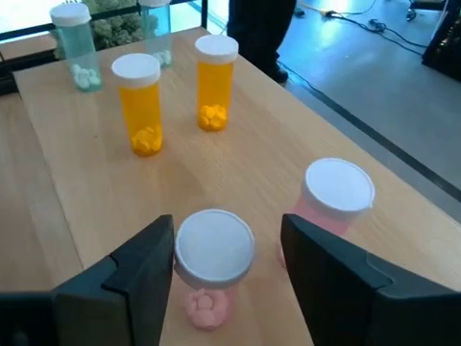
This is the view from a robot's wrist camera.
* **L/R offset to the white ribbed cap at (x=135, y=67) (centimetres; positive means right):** -4.7
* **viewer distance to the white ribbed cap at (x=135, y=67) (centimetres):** 16.9
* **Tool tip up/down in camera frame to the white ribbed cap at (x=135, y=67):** up
